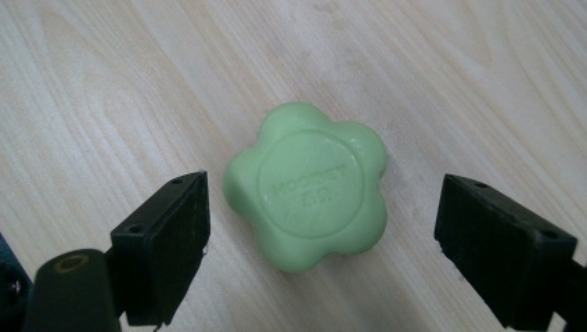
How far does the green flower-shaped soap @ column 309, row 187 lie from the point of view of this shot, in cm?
Relative to the camera, the green flower-shaped soap @ column 309, row 187 sits at a depth of 10.8cm.

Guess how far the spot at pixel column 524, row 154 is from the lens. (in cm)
From the lens, the spot at pixel column 524, row 154 is about 15.0cm away.

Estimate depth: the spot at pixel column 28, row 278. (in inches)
The spot at pixel column 28, row 278 lies at roughly 5.3in from the camera.

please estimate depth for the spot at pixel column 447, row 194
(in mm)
From the viewpoint of this photo, the spot at pixel column 447, row 194 is 90mm away.

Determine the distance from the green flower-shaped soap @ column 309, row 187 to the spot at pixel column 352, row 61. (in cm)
Going straight from the green flower-shaped soap @ column 309, row 187 to the spot at pixel column 352, row 61 covers 7.7cm.

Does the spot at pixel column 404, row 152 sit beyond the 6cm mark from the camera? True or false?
True

